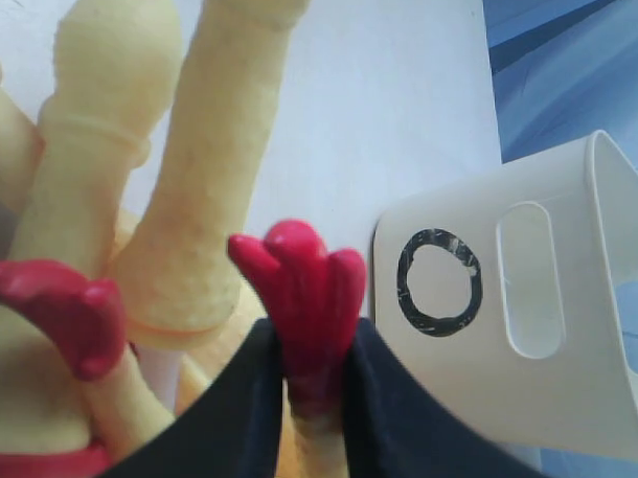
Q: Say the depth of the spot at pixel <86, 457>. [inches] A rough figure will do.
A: Roughly 5 in
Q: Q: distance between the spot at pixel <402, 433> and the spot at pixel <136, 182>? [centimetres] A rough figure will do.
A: Roughly 19 cm
